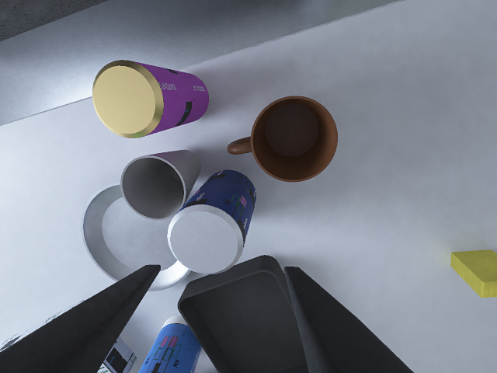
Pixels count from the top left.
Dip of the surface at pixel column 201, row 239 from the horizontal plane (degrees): 0
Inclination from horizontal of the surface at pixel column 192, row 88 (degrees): 90
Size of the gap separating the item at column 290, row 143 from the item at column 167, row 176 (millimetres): 42
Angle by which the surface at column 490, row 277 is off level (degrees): 90
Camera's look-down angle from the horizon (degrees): 71
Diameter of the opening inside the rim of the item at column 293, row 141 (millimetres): 71
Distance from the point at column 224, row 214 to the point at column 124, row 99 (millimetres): 111
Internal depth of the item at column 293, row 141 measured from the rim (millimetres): 72
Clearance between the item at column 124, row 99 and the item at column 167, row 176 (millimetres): 21
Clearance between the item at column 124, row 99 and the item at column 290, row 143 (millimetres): 44
